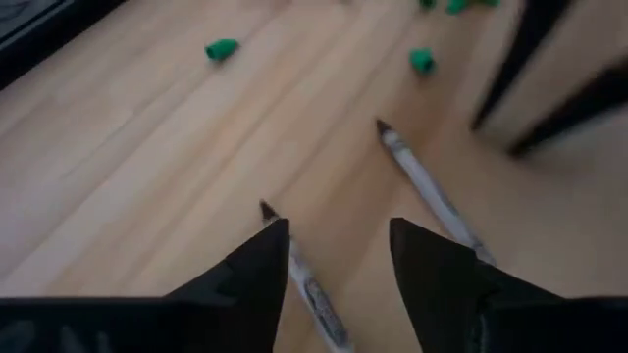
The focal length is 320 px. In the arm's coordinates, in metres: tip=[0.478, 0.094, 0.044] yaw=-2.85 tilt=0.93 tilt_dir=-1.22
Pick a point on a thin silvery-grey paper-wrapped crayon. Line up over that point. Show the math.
Thin silvery-grey paper-wrapped crayon: pixel (306, 284)
Spot straight below the gripper: (346, 269)
Gap right in the image ≈ -0.018 m
Gap up in the image ≈ -0.006 m
Image right, in the arm's axes = (cos(yaw), sin(yaw)) = (cos(-2.85), sin(-2.85)) = (-0.958, -0.287)
Image up, in the arm's axes = (-sin(yaw), cos(yaw)) = (0.287, -0.958)
Move = gap right · image right + gap up · image up = -0.018 · (-0.958, -0.287) + (-0.006) · (0.287, -0.958) = (0.016, 0.011) m
New position = tip + move = (0.478, 0.094) + (0.016, 0.011) = (0.494, 0.105) m
Length of the move = √(0.016² + 0.011²) = 0.019 m
Lined up already (within 0.02 m)? 0.019 < 0.02, so yes
